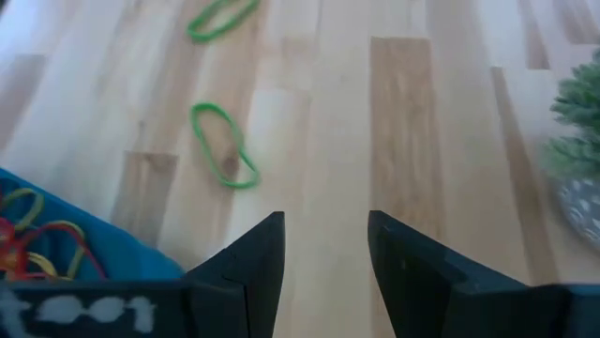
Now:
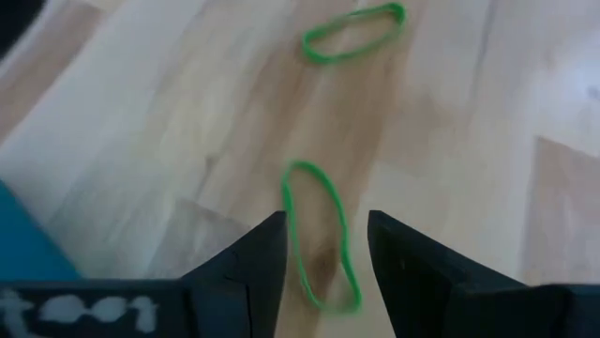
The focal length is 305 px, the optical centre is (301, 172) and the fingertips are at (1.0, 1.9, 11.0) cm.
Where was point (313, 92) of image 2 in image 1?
[203, 61]
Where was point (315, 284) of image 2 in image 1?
[227, 175]
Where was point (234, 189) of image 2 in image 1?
[161, 135]
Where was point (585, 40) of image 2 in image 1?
out of view
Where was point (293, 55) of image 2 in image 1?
[185, 41]
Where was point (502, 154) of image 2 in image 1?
[346, 57]
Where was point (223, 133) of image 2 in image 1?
[146, 104]
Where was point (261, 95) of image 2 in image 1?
[167, 73]
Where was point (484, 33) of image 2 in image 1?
out of view
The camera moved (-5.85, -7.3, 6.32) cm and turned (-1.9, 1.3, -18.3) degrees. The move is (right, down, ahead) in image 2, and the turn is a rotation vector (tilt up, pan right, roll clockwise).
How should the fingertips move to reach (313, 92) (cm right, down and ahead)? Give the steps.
In image 1: (203, 61)
Lens distortion: small
With the camera's turn undone = (203, 61) rotated by (1.9, -1.3, 18.3) degrees = (236, 22)
Disparity in x = 236 - 313 = -77 px
Pixels from centre = 236 - 301 = -65 px
Depth = (focal length × move right - pixels from centre × move ahead) / disparity = (305 × (-5.85) - (-65) × 6.32) / (-77) = (-1784.25 - (-410.8)) / (-77) = -1373.45 / (-77) = 17.8 cm
Right of the camera = (x - centre x) × depth / focal length = (313 - 301) × 17.8 / 305 = 0.7 cm
Down from the camera = (y - centre y) × depth / focal length = (92 - 172) × 17.8 / 305 = -4.7 cm
From the fingertips = (right, down, depth) - fingertips = (0.7, -4.7, 17.8) - (1.0, 1.9, 11.0) = (-0.3, -6.6, 6.8) cm
Between the fingers? no
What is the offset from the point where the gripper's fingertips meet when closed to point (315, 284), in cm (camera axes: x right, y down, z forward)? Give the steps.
In image 1: (227, 175)
Lens distortion: small
With the camera's turn undone = (227, 175) rotated by (1.9, -1.3, 18.3) degrees = (224, 140)
Disparity in y = 140 - 284 = -144 px
Pixels from centre = 140 - 172 = -32 px
Depth = (focal length × move down - pixels from centre × move ahead) / disparity = (305 × (-7.3) - (-32) × 6.32) / (-144) = (-2226.5 - (-202.24)) / (-144) = -2024.26 / (-144) = 14.1 cm
Right of the camera = (x - centre x) × depth / focal length = (315 - 301) × 14.1 / 305 = 0.6 cm
Down from the camera = (y - centre y) × depth / focal length = (284 - 172) × 14.1 / 305 = 5.2 cm
From the fingertips = (right, down, depth) - fingertips = (0.6, 5.2, 14.1) - (1.0, 1.9, 11.0) = (-0.4, 3.3, 3.1) cm
Between the fingers? no
